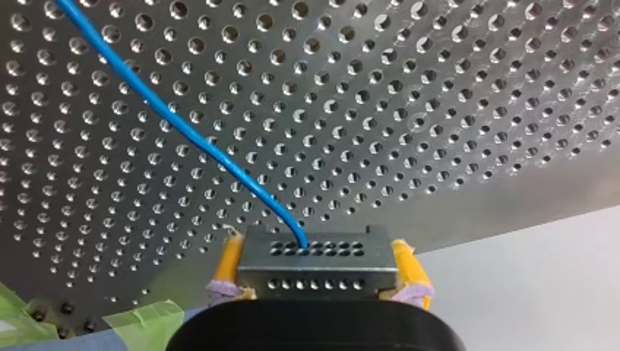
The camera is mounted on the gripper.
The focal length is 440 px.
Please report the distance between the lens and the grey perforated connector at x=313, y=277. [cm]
11.3 centimetres
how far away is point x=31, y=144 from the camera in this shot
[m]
0.278 metres
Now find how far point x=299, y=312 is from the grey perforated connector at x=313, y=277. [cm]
3.2 centimetres
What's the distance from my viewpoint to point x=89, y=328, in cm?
40.6 centimetres
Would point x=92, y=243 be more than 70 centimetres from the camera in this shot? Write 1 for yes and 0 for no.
0
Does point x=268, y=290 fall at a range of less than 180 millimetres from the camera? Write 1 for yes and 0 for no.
1
